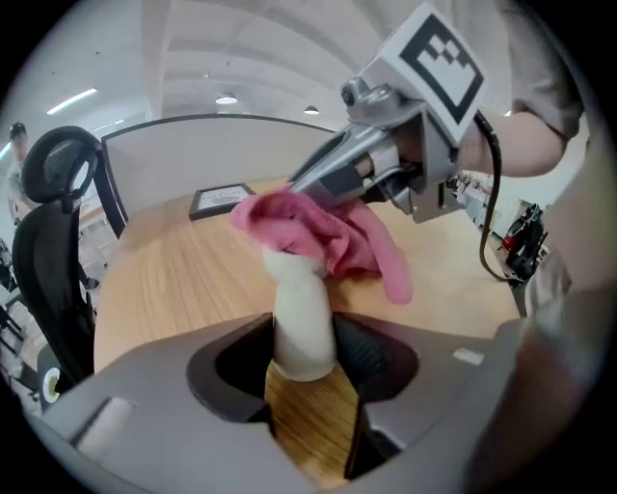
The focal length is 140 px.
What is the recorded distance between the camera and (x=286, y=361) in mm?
79

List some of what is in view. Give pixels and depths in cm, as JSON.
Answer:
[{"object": "fan", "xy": [301, 317], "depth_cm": 9.1}]

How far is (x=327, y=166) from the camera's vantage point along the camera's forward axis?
8.9 cm

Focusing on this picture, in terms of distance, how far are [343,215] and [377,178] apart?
0.039 metres

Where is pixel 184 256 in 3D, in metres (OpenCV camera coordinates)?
(-0.162, 0.016, 0.164)

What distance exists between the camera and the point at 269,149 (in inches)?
20.49

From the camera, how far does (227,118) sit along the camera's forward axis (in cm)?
35.6

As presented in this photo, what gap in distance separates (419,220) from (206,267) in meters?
0.231

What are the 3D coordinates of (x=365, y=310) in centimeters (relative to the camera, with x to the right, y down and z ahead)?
(5.9, 6.3, 12.6)

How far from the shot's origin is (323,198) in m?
0.102

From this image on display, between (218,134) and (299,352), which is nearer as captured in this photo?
(299,352)

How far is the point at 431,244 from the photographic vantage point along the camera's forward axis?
22.0cm

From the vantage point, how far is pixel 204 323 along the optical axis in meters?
0.101

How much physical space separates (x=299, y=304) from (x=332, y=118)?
275.95 inches

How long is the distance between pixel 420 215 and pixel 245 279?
183 mm

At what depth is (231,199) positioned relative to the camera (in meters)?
0.320

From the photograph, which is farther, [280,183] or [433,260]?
[280,183]

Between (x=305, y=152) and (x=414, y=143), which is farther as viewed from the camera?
(x=305, y=152)
